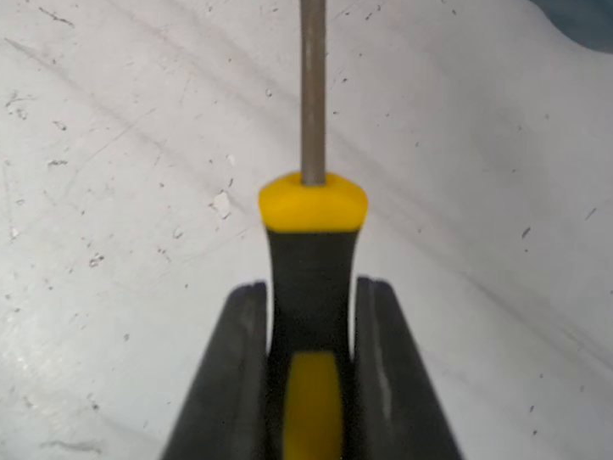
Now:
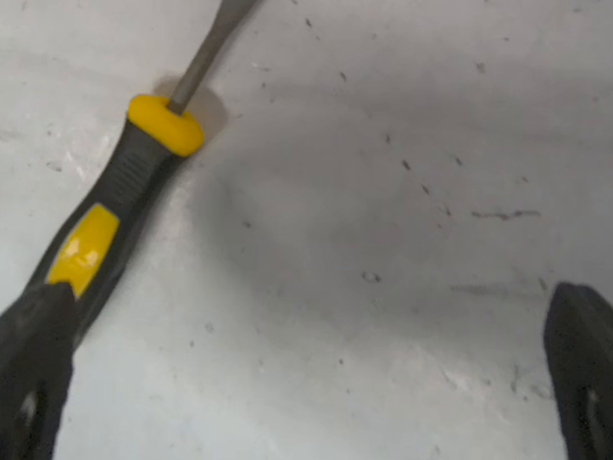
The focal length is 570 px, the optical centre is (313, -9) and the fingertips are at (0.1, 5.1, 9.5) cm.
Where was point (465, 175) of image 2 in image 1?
out of view
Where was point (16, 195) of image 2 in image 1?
out of view
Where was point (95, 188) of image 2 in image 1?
out of view
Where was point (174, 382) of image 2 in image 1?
out of view
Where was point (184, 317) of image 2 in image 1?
out of view
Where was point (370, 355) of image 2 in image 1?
out of view
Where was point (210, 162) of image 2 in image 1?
out of view
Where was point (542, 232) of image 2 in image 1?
[69, 36]
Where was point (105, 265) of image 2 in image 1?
out of view
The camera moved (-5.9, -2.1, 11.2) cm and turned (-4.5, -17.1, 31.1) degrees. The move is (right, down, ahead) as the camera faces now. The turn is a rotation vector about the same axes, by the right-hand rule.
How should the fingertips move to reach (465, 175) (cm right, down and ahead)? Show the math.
Same point in image 1: out of view, so can't triangulate
Depth by eye ≈ 12.2 cm
Right of the camera ≈ 3.3 cm
Down from the camera ≈ 3.7 cm
From the fingertips = (right, down, depth) − fingertips = (3.3, 3.7, 12.2) − (0.1, 5.1, 9.5) = (3.2, -1.4, 2.7) cm
If I closed now, would that point be between the fingertips? no
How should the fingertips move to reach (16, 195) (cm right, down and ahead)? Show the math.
Same point in image 1: out of view, so can't triangulate
Depth by eye ≈ 13.5 cm
Right of the camera ≈ -7.0 cm
Down from the camera ≈ 4.5 cm
From the fingertips = (right, down, depth) − fingertips = (-7.0, 4.5, 13.5) − (0.1, 5.1, 9.5) = (-7.1, -0.6, 4.0) cm
If I closed now, would that point be between the fingertips? no
